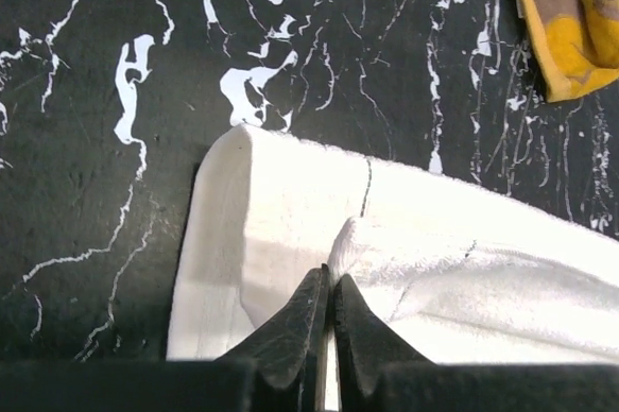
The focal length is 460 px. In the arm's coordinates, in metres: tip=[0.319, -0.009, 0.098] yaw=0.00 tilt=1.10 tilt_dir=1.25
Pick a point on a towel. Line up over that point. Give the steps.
Towel: at (590, 4)
Going straight down, the gripper lands at: (259, 283)
Gap right in the image: about 0.270 m
Gap up in the image: about 0.223 m
Image right, in the arm's axes = (cos(yaw), sin(yaw)) = (cos(0.00), sin(0.00)) = (1.000, 0.000)
Image up, in the arm's axes = (-sin(yaw), cos(yaw)) = (0.000, 1.000)
Move = gap right * image right + gap up * image up = 0.270 * (1.000, 0.000) + 0.223 * (0.000, 1.000) = (0.270, 0.223) m
Goal = tip + move = (0.319, -0.009) + (0.270, 0.223) = (0.589, 0.214) m
Length of the move = sqrt(0.270^2 + 0.223^2) = 0.350 m
Lined up already (within 0.02 m)? 0.350 >= 0.02, so no
